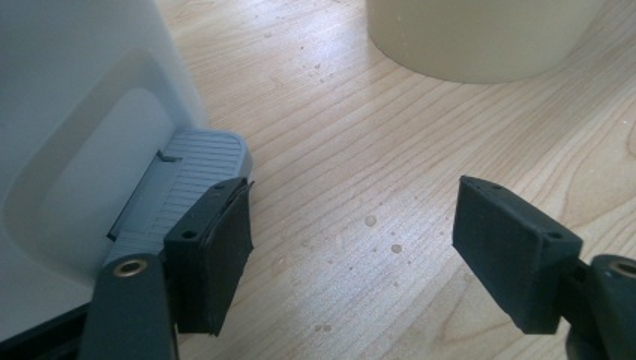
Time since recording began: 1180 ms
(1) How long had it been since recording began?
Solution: It had been 1180 ms since recording began.
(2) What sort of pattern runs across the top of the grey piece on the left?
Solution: It has a row of parallel raised ridges.
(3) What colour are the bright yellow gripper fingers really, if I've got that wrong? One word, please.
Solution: Black
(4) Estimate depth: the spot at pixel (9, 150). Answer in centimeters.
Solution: 7.7 cm.
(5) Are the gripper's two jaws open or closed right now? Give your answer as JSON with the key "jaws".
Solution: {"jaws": "open"}
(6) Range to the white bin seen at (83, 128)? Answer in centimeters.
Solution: 9.9 cm.
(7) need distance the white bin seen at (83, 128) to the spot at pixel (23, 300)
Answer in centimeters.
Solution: 5.2 cm.
